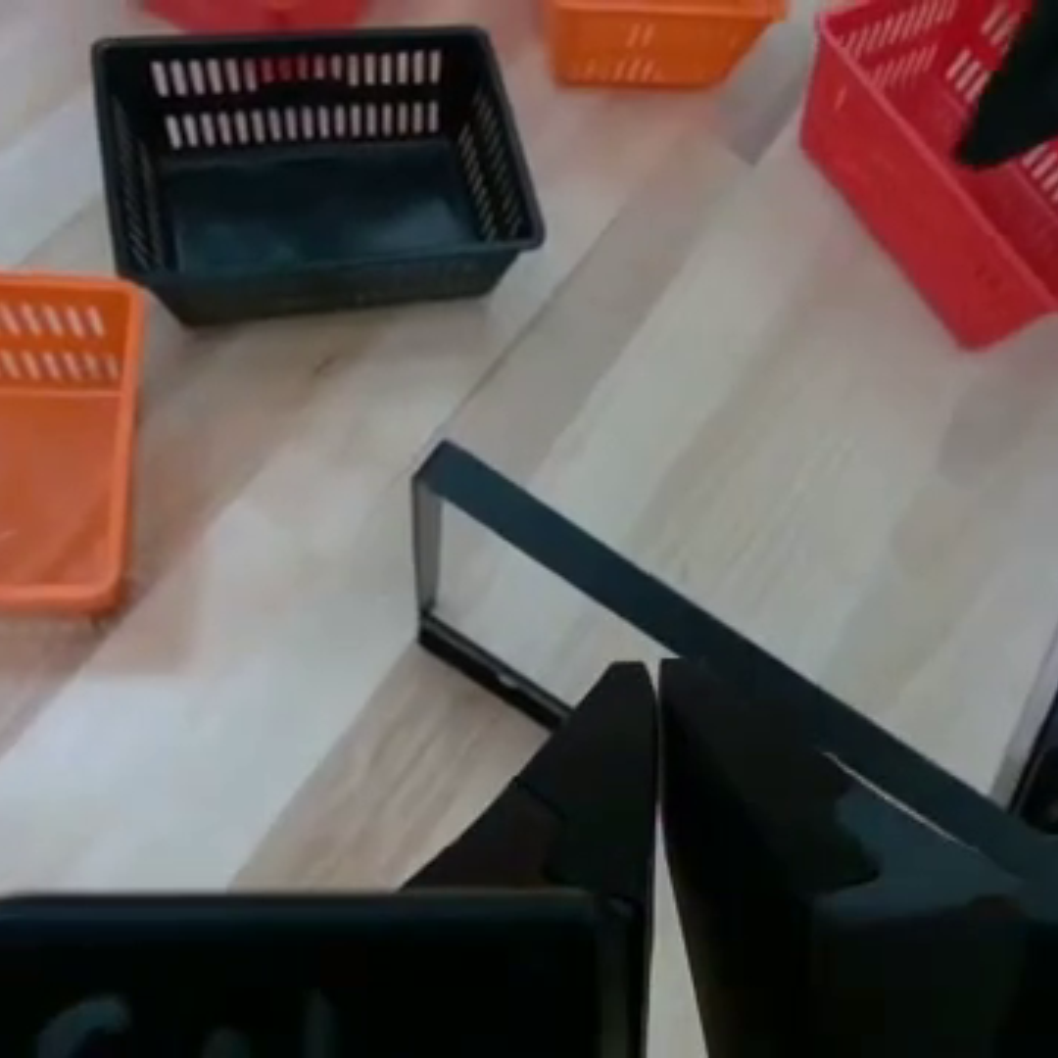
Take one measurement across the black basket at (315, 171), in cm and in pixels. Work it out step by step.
True span ~ 15.8 cm
Edges: (108, 188), (517, 144)
Span in the image = sqrt((517 - 108)**2 + (188 - 144)**2) = 411 px
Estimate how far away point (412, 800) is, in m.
0.34
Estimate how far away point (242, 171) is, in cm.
41.5
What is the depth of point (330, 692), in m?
0.35
